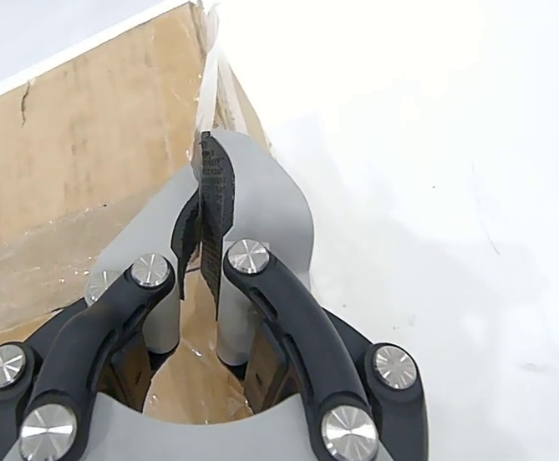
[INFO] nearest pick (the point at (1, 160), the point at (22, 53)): the point at (1, 160)
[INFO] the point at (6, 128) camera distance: 15.4 centimetres
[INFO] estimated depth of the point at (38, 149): 14.7 centimetres
